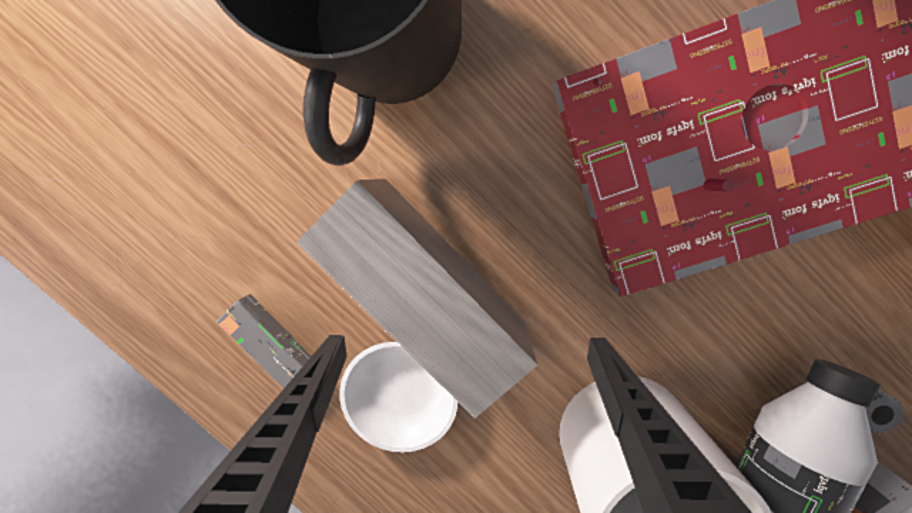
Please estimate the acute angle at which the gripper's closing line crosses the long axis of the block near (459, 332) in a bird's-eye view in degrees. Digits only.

46

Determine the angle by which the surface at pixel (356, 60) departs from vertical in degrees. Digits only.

0

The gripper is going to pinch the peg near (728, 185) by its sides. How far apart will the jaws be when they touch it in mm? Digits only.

6

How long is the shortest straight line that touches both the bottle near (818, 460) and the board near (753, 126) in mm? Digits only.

70

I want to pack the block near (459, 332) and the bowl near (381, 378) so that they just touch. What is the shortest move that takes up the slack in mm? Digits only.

8

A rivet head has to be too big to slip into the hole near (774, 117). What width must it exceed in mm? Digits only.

35

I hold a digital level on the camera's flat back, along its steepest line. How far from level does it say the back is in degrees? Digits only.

11

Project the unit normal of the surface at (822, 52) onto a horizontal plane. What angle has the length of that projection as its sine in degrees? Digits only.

0

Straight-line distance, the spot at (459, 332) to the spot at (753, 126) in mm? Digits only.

199

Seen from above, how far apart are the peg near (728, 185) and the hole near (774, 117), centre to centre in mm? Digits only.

48

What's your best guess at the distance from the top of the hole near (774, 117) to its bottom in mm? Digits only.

4

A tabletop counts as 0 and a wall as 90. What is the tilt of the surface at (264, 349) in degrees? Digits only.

0

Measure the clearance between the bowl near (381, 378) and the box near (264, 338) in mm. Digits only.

21

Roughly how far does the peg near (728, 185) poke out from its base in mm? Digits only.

21

